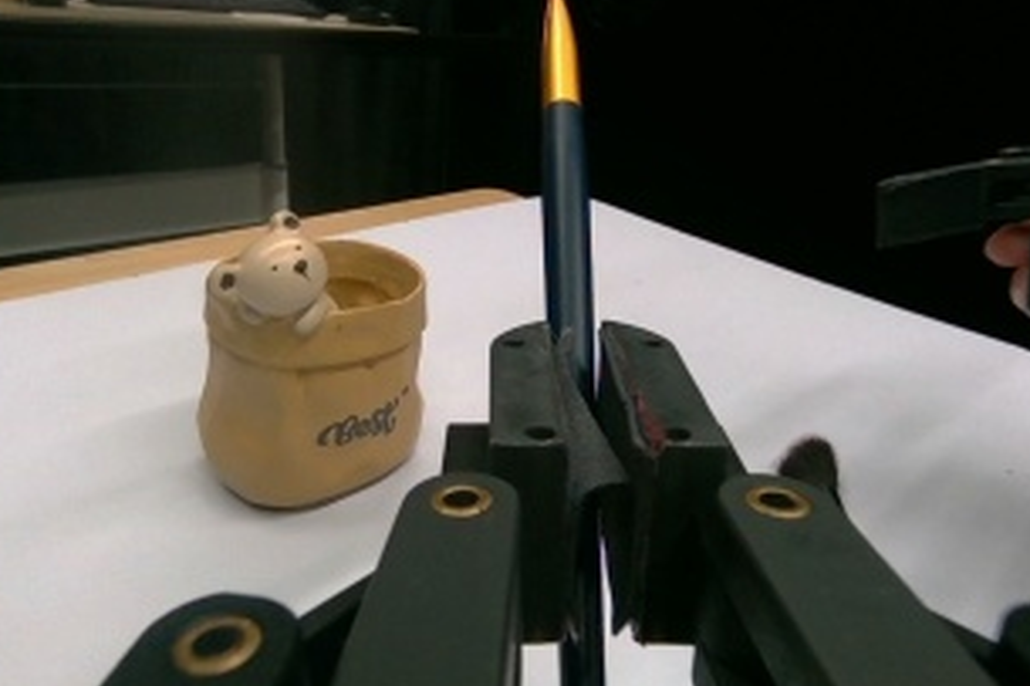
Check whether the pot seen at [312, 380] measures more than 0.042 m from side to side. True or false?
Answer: true
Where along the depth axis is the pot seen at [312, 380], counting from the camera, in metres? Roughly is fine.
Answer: 0.24 m
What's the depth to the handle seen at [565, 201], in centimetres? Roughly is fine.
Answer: 10 cm
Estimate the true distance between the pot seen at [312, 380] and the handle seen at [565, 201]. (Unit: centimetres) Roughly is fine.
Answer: 16 cm
